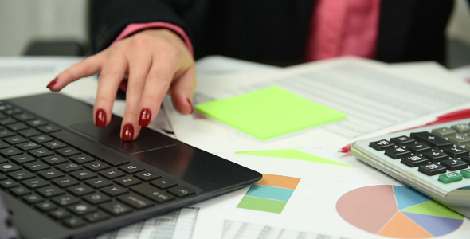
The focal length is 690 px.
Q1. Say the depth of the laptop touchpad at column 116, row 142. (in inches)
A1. 16.6 inches

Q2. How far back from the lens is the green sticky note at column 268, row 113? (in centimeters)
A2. 49.6 centimeters

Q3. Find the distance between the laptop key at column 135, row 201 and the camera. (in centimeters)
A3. 34.5 centimeters

